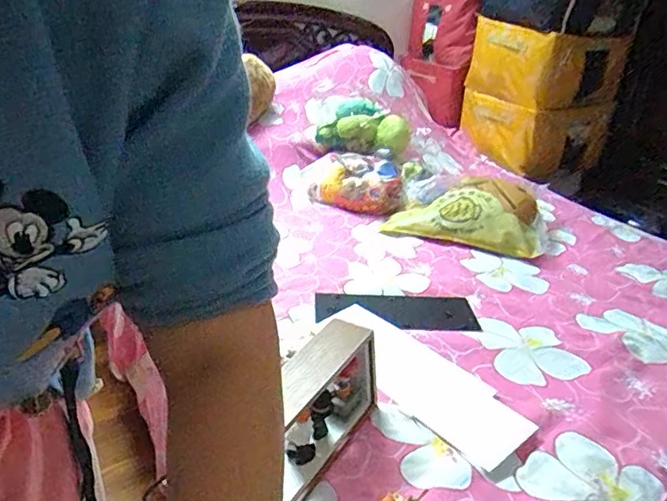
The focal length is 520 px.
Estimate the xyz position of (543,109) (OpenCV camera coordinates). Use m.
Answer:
(0.755, -0.509, 1.929)

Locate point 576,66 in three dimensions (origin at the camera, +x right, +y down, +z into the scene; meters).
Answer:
(0.846, -0.641, 1.867)

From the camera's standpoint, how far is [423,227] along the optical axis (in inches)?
58.87

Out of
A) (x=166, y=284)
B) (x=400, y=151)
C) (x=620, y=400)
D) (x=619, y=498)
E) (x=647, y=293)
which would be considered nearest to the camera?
(x=166, y=284)

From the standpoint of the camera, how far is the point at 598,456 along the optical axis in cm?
86.2

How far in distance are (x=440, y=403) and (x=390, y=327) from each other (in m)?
0.185

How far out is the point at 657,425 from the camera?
3.053 feet

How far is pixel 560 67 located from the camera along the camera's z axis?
1867 mm

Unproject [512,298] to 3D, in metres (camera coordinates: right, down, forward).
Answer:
(0.423, 0.113, 1.259)

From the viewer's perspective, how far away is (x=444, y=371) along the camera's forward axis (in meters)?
1.033

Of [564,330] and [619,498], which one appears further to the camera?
[564,330]

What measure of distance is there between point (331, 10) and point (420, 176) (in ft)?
3.272

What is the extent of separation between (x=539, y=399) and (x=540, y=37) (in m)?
1.419

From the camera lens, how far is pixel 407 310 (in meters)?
1.180

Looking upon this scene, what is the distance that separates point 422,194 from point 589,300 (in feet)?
1.825

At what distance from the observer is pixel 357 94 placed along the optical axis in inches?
73.81

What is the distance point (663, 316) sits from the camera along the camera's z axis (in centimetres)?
124.9

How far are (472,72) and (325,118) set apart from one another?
73.6 cm

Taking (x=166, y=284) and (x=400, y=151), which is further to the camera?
(x=400, y=151)

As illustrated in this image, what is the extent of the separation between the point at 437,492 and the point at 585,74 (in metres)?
1.648

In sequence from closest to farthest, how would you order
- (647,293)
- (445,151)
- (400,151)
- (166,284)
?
(166,284), (647,293), (400,151), (445,151)

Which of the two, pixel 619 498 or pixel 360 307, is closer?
pixel 619 498

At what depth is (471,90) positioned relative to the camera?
2.160 metres
